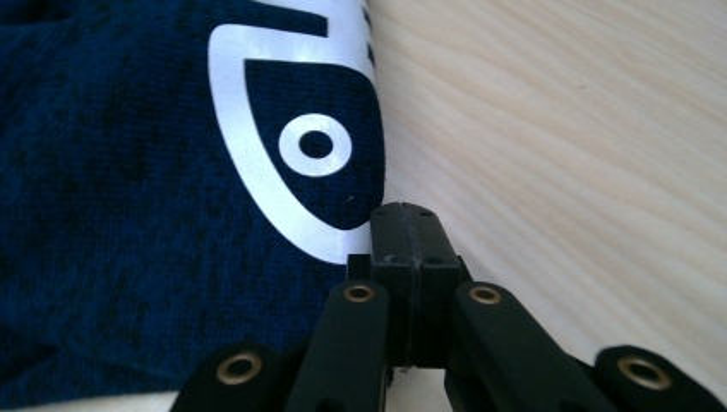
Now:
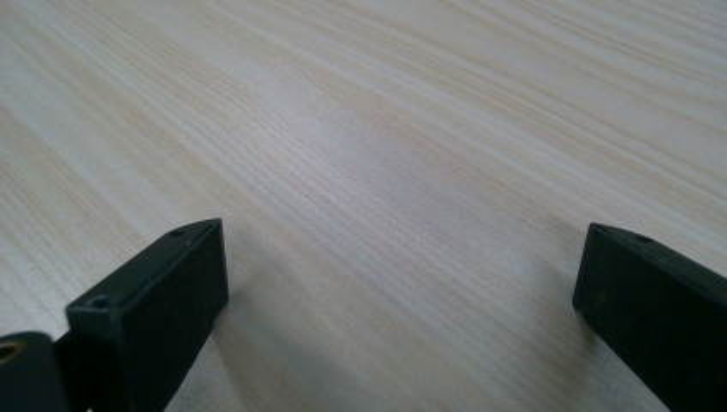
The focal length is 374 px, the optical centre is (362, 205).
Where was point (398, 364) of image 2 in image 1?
out of view
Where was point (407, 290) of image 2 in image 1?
out of view
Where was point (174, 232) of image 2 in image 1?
on the gripper
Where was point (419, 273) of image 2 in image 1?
out of view
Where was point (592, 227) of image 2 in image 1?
on the gripper
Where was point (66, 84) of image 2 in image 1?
out of view
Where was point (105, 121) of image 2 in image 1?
out of view
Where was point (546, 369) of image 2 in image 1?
out of view
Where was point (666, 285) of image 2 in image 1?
on the gripper
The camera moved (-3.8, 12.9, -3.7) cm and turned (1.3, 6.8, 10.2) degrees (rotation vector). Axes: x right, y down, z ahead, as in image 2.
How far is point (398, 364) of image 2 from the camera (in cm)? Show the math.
Match in image 1: out of view, so can't triangulate
Estimated depth ≈ 9.4 cm
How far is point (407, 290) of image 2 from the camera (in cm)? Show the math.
Match in image 1: out of view, so can't triangulate
Estimated depth ≈ 10.2 cm
